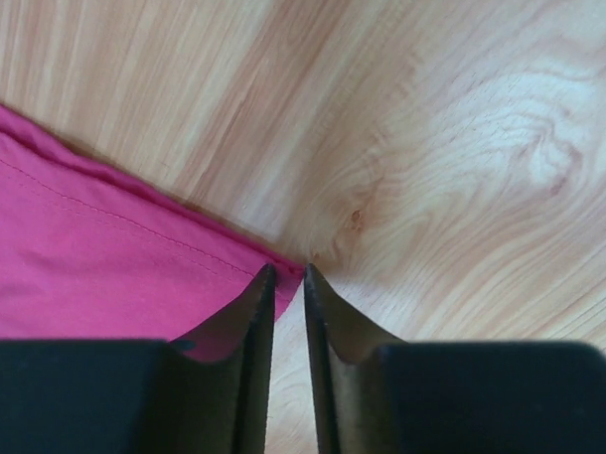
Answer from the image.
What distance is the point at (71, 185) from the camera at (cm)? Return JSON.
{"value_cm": 15.3}
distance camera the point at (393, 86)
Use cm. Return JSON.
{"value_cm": 11.8}
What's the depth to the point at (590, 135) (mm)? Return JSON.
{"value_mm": 113}
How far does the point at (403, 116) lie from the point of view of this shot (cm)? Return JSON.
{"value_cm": 12.1}
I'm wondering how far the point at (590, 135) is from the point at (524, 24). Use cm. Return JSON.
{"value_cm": 3.8}
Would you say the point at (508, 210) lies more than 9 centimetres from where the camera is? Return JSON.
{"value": true}
